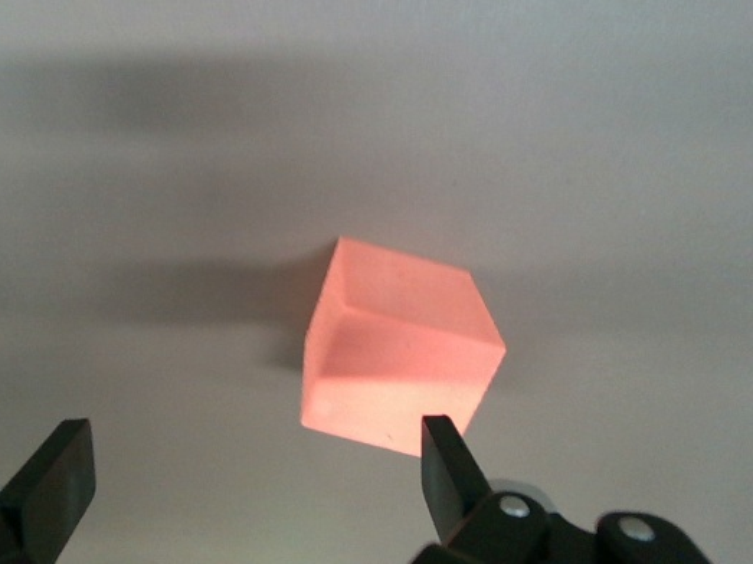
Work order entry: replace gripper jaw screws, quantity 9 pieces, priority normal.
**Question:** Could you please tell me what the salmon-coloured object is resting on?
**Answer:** It is resting on a plain grey surface.

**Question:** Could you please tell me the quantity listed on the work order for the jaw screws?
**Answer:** 9 pieces

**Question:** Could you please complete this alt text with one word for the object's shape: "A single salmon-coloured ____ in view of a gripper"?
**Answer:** Cube

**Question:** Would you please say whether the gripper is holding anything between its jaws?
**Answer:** No, the black jaws are open and nothing is held between them.

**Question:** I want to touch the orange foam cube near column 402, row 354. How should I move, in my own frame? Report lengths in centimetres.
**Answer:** 4.9 cm to the right, 0.8 cm up, 3.4 cm forward

